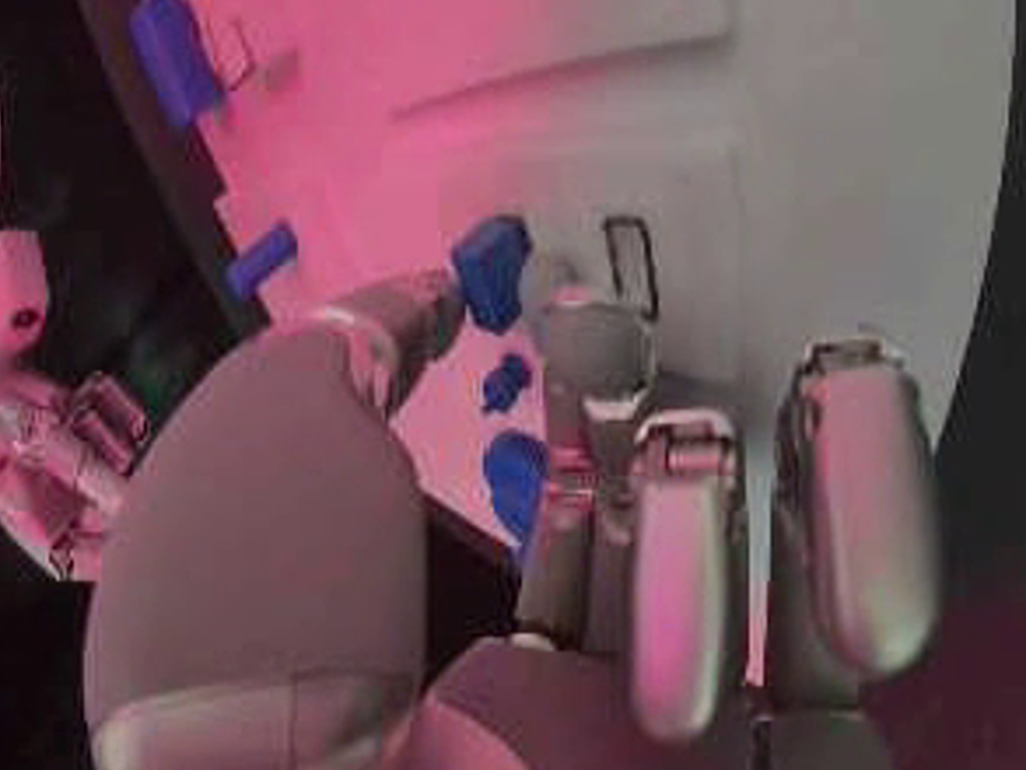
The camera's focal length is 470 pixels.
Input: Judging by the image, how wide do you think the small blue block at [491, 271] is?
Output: Best guess: 0.019 metres.
